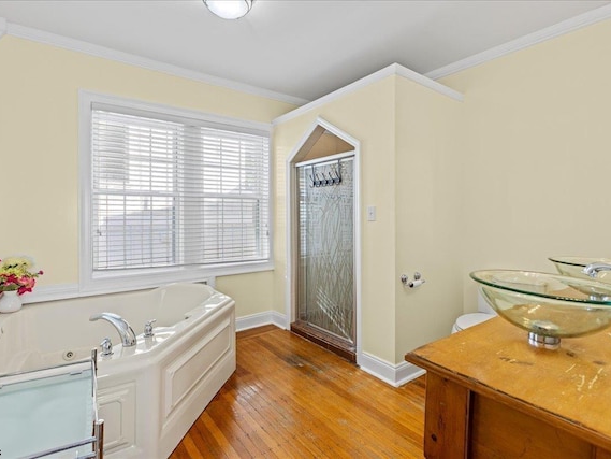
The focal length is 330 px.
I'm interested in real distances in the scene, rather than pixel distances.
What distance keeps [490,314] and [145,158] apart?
3202mm

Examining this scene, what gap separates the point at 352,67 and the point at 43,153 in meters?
2.64

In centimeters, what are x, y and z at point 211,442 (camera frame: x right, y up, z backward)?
(-52, -118, -179)

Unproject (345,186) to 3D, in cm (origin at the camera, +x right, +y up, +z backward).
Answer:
(35, 38, -291)

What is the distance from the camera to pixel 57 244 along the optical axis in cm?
250

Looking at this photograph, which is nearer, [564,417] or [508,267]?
[564,417]

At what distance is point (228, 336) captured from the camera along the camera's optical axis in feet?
8.20

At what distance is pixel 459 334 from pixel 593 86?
7.48 ft

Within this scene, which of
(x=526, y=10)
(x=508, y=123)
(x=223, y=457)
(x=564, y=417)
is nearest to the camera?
(x=564, y=417)

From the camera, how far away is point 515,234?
264 cm

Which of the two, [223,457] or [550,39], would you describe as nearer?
[223,457]

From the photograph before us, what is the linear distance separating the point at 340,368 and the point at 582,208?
2.09 meters

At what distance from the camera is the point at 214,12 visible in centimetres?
205

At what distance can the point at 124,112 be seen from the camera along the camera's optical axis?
2768 mm

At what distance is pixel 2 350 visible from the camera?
191cm

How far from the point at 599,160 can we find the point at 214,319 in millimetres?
2816

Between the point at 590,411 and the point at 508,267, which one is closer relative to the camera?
the point at 590,411

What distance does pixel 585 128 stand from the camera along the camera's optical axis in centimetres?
230

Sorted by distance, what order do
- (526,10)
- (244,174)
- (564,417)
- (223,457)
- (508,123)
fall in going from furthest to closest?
(244,174) → (508,123) → (526,10) → (223,457) → (564,417)

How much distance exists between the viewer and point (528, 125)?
256cm

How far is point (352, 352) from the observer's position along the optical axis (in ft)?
9.01

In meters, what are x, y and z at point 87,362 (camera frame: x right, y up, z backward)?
(-0.88, -0.54, -1.29)

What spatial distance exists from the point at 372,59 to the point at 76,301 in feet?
10.3
